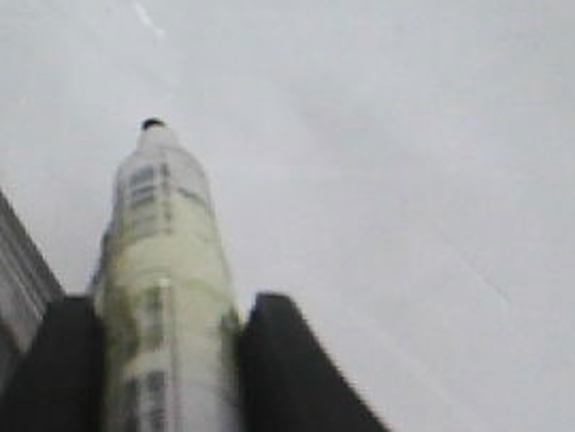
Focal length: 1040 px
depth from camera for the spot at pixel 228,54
That's 0.269 metres.
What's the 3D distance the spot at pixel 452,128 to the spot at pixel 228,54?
About 0.061 metres, straight-line.
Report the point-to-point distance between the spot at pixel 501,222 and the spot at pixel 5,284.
That's roughly 0.128 metres.
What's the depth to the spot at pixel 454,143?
It's 0.248 metres away.
